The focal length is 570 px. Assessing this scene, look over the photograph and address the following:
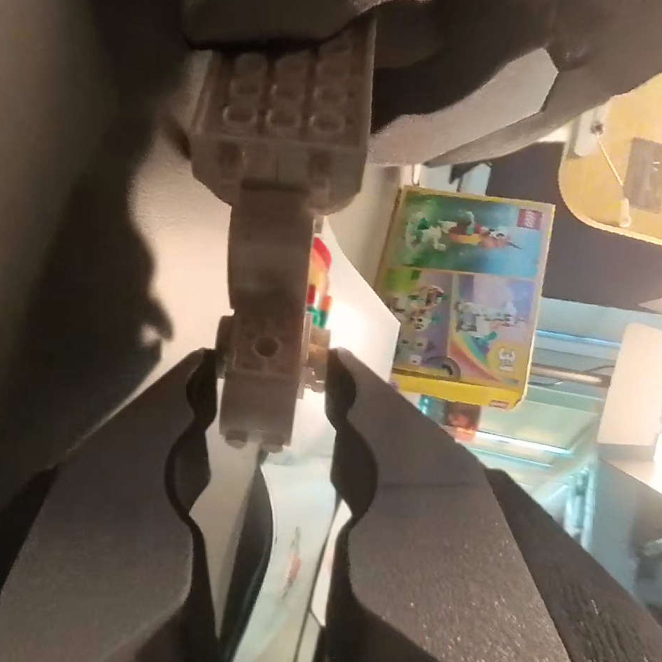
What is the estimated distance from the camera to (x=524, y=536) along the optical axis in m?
0.082

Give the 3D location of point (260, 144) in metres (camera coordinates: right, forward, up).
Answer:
(-0.014, 0.109, 0.033)

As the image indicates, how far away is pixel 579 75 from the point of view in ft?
0.599

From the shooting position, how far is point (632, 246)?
220.7cm

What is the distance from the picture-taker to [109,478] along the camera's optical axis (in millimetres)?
87

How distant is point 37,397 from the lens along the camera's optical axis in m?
0.097

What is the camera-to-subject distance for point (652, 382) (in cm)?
85.2

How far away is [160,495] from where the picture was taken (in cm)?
8.4

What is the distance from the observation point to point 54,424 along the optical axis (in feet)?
0.336

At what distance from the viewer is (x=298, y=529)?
302mm
